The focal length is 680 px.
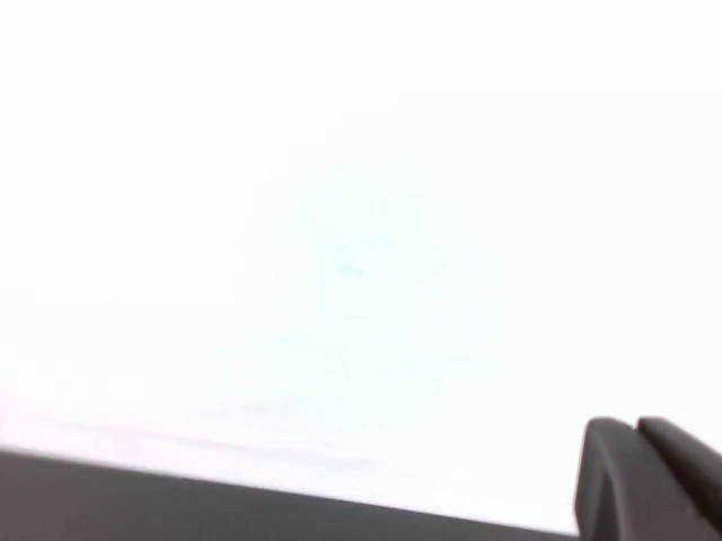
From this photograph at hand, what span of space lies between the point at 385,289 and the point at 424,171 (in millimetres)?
96

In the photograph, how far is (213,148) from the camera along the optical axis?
0.52 meters

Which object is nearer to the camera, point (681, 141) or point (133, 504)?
point (681, 141)

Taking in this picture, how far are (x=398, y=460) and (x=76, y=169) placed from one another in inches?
13.98

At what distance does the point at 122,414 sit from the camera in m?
0.60

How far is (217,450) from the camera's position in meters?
0.60

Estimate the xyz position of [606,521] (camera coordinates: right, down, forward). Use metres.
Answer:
(0.037, 0.036, 0.101)

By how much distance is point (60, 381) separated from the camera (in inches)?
23.77

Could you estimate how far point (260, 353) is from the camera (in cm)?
56.4

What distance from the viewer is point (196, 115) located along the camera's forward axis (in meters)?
0.51

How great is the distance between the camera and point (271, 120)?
19.70 inches

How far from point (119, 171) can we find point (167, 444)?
0.790ft

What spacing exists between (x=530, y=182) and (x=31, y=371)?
17.81 inches

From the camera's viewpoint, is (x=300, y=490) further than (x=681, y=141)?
Yes

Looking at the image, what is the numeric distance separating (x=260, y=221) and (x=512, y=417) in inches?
9.97

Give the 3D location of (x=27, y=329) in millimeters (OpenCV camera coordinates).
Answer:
(-280, 45, 595)

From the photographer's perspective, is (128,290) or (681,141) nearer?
(681,141)

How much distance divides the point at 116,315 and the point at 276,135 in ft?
0.69

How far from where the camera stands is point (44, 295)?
583mm

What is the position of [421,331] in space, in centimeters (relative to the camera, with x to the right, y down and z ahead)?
(5.4, 4.2, 53.2)

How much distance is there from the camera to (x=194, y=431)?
0.60 m
